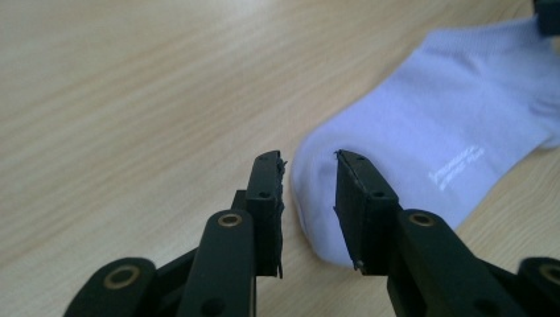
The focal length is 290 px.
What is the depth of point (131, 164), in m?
0.148
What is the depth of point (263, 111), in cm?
16.7
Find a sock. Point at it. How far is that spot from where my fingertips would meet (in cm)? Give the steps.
Where the fingertips would meet: pixel (304, 177), depth ≈ 11.4 cm
Sock: pixel (460, 115), depth ≈ 16.6 cm
Ahead = object depth - fingertip depth = 16.6 - 11.4 = 5.2 cm
Right of the fingertips ≈ 9.6 cm
Down from the fingertips ≈ -3.3 cm
Distance = sqrt(ahead^2 + right^2 + down^2) = sqrt(5.2^2 + 9.6^2 + (-3.3)^2) = 11.4 cm
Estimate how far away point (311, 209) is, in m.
0.124
